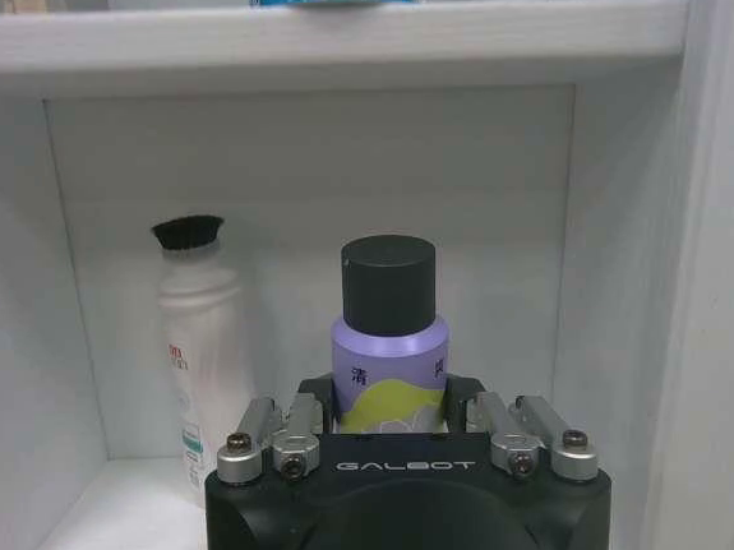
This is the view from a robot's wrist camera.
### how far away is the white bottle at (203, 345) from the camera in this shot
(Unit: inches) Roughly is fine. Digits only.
9

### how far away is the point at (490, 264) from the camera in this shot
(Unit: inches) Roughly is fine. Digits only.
11

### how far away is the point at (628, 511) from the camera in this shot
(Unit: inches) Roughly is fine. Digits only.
8

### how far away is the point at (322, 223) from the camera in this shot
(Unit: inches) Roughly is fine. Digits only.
10

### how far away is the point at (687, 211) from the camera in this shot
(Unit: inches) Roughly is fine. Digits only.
6

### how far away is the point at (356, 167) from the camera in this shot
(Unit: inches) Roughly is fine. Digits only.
10

